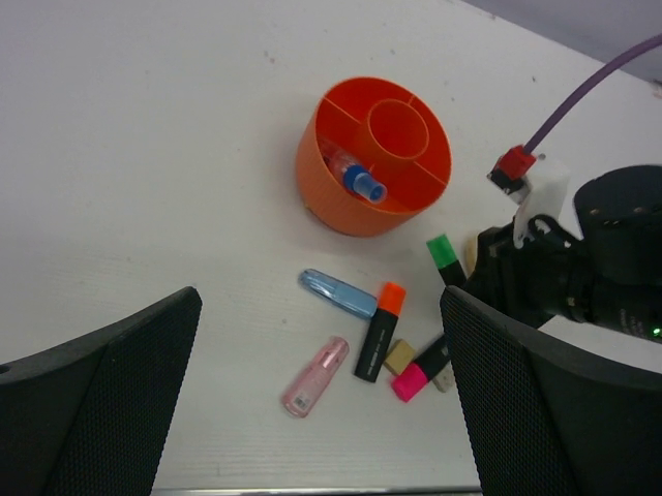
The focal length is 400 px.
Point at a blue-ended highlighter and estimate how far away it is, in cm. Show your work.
Pixel: (357, 302)
Edge pixels: (301, 274), (375, 311)
Span in pixels = sqrt((375 - 301)^2 + (311 - 274)^2) = 83 px
True span: about 8.6 cm
Depth = focal length * true span / span in pixels = 400 * 8.6 / 83 = 41.4 cm
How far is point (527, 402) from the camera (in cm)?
8.6
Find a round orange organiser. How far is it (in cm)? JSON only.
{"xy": [368, 116], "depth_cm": 35.6}
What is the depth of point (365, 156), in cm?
36.8
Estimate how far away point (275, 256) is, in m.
0.414
